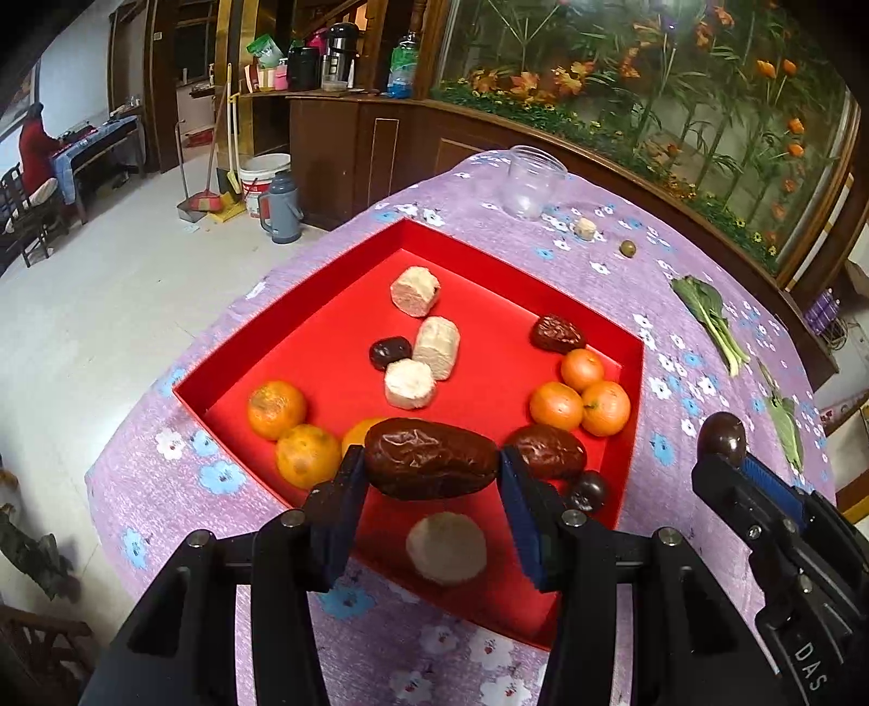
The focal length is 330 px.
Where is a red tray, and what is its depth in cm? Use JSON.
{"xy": [304, 346], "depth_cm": 21.3}
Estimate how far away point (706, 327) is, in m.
0.343
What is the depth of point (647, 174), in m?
0.960
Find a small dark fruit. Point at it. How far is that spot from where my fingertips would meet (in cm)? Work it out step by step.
Where the fingertips would meet: pixel (433, 453), depth ≈ 13.1 cm
Small dark fruit: pixel (390, 352), depth ≈ 20.3 cm
Ahead = object depth - fingertip depth = 20.3 - 13.1 = 7.2 cm
Right of the fingertips ≈ -2.6 cm
Down from the fingertips ≈ -4.3 cm
Total distance = √(ahead² + right² + down²) = √(7.2² + (-2.6)² + (-4.3)²) = 8.8 cm
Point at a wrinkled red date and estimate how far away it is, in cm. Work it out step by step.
Location: (431, 458)
Edge pixels: (365, 459), (498, 459)
Span in the image = 498 - 365 = 133 px
Real span ≈ 4.5 cm
Distance = focal length · real span / span in the image = 330 · 4.5 / 133 = 11.2 cm
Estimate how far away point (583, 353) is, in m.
0.221
